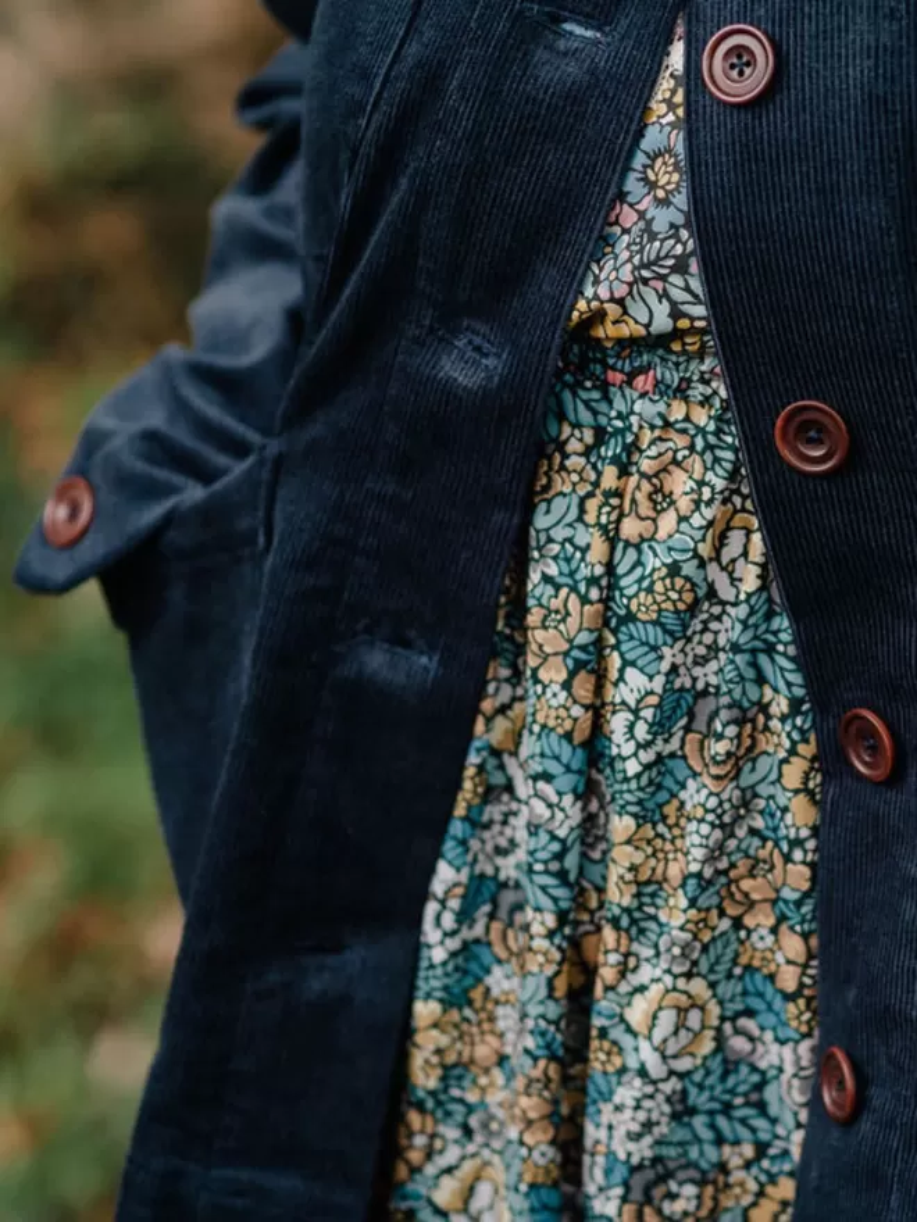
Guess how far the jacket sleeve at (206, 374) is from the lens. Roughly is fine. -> 831mm
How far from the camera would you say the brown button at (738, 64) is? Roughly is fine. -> 650mm
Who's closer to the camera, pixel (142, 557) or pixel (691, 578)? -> pixel (691, 578)
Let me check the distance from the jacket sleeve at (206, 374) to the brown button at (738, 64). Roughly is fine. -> 265mm
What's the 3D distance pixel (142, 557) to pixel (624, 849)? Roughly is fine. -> 218mm
